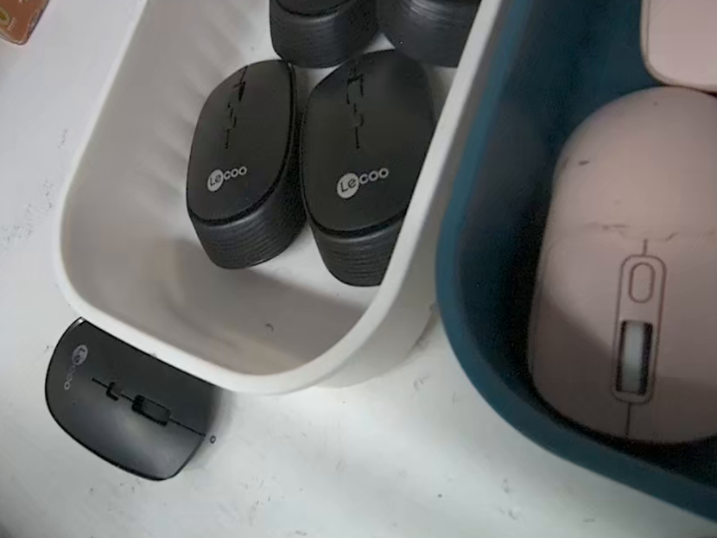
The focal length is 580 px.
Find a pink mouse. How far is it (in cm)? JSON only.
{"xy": [647, 324], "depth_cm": 16.0}
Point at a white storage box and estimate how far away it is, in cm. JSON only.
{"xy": [267, 331], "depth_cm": 25.7}
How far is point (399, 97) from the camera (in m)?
0.23
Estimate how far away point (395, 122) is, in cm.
22.2
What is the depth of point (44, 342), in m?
0.33
